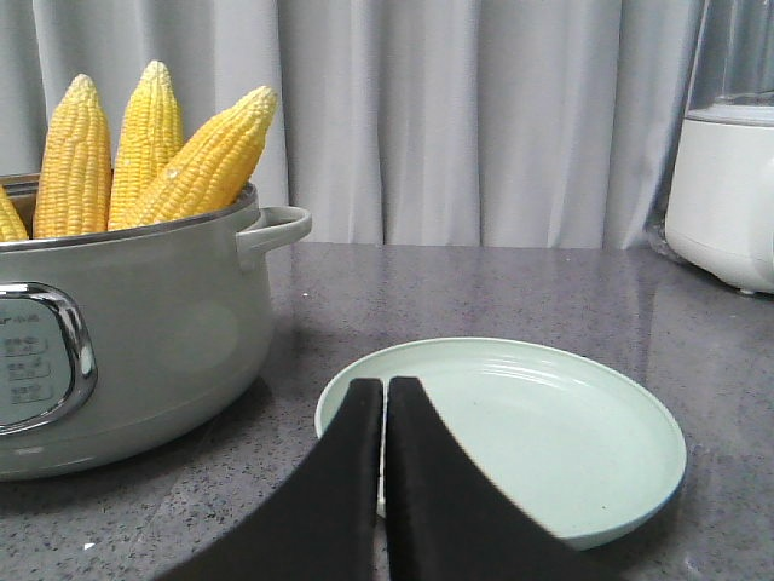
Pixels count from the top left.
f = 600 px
Question: If this image were spun half a turn, would the gripper appear right of the corn?
Answer: no

Question: With the camera turning leftward, would whatever is at the centre of the current view leave the shot earlier or later than the cream plate at pixel (578, 444)?
Answer: later

